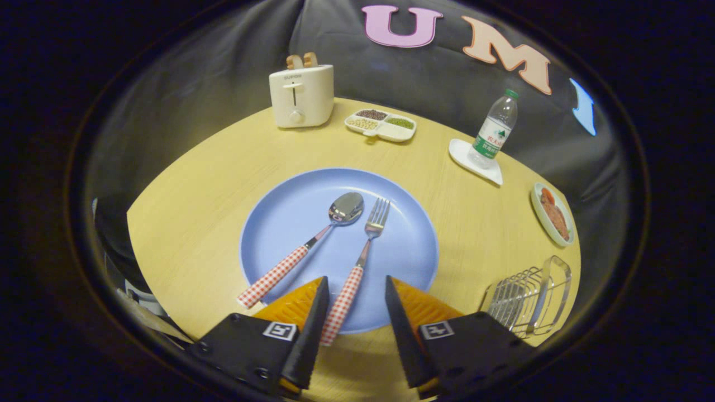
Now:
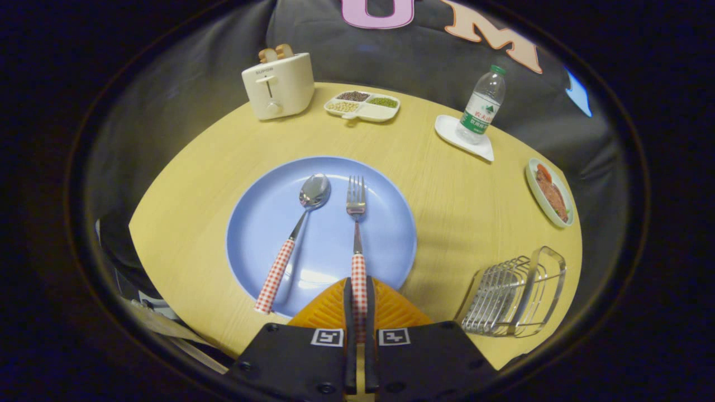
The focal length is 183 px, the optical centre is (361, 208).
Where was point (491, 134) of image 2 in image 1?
[500, 159]
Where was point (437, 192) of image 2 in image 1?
[452, 211]
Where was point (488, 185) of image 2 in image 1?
[497, 207]
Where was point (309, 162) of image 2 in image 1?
[331, 173]
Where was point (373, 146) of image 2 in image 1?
[393, 163]
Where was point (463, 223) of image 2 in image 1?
[475, 241]
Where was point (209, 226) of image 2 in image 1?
[217, 226]
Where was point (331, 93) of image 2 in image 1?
[350, 109]
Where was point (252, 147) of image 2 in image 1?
[271, 153]
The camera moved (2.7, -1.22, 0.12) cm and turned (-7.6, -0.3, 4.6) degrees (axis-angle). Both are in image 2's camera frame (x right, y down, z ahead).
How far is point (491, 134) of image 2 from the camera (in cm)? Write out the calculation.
Same point in image 1: (500, 159)
Lens distortion: too large to triangulate
Depth by eye ~ 36.6 cm
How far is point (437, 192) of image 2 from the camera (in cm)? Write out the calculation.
Same point in image 1: (452, 211)
Lens distortion: too large to triangulate
Depth by eye ~ 24.6 cm
